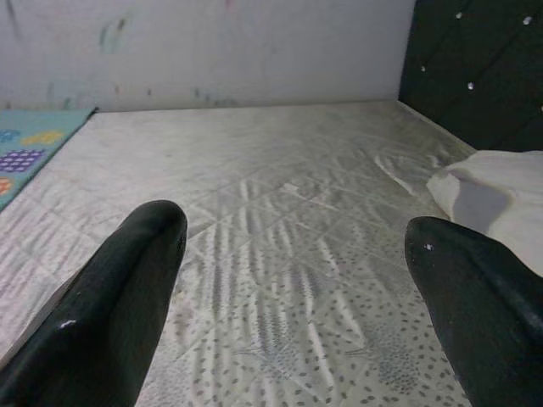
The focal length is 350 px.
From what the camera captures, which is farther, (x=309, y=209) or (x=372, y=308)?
(x=309, y=209)

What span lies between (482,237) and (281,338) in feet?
1.414

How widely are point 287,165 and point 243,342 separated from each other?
530 mm

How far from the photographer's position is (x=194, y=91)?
4.223 ft

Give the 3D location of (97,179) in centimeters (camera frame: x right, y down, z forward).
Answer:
(-43.1, -5.9, 84.2)

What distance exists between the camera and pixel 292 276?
569 millimetres

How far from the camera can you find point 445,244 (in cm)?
8.2

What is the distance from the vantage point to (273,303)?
0.522 m

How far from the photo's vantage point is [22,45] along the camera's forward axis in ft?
3.765

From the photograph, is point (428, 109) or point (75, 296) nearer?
point (75, 296)

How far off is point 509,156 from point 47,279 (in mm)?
852

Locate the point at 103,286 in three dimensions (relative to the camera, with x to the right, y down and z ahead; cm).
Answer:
(-3.2, 1.5, 6.3)

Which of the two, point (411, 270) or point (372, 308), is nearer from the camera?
point (411, 270)

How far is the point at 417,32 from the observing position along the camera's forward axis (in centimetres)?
120.4

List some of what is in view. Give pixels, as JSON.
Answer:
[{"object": "marked white wall", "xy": [212, 41]}]

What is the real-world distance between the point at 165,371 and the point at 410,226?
1.397ft

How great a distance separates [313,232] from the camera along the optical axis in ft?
2.195

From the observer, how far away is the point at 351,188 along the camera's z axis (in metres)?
0.811
